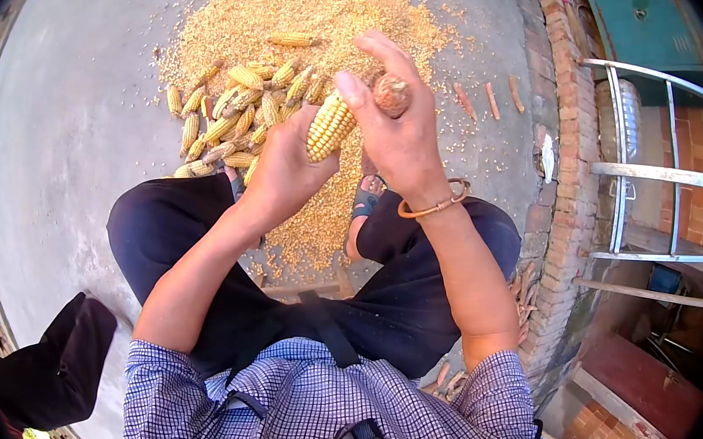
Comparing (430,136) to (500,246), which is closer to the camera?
(430,136)

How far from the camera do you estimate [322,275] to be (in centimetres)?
77.5

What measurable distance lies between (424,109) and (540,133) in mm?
993

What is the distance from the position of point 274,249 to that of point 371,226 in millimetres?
303

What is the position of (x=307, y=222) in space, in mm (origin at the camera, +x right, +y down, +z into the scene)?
(-124, 9, 736)

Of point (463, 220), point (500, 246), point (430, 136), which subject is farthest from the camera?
point (500, 246)

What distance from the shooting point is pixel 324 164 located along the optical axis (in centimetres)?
24.3

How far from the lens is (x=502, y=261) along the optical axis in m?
0.300

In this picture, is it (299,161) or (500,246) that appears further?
(500,246)

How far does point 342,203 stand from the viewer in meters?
0.739

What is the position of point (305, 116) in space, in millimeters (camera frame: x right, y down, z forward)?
(-42, -93, 222)

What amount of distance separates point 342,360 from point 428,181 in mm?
274

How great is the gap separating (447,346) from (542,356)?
104.2 cm

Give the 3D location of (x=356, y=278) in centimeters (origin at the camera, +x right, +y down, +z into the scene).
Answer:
(1.5, 18.1, 79.9)

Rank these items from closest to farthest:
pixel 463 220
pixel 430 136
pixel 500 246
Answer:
pixel 430 136 < pixel 463 220 < pixel 500 246

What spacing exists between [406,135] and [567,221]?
3.396ft

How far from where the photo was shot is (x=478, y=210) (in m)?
0.327

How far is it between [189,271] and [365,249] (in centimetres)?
44.0

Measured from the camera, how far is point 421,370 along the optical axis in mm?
386

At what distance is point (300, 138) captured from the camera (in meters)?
0.220

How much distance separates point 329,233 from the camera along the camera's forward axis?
0.752 meters

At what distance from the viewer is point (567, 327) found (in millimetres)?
901
